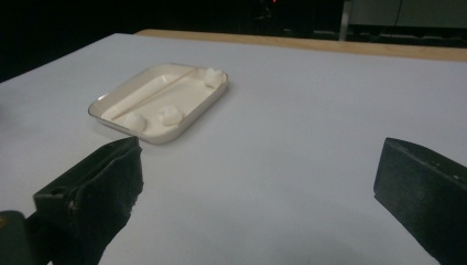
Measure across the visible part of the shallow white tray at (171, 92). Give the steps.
True size ~ 15.3 cm
Edge pixels: (116, 129), (216, 70)
Size in the image = sqrt((216 - 116)**2 + (129 - 70)**2) = 116 px
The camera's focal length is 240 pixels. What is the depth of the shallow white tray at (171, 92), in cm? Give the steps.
Depth = focal length * true size / size in the image = 240 * 15.3 / 116 = 31.7 cm
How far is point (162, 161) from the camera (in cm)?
24.2
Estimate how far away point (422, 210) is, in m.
0.068
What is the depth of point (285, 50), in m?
0.411
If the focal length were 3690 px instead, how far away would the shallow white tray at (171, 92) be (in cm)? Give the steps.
Depth = focal length * true size / size in the image = 3690 * 15.3 / 116 = 486.7 cm
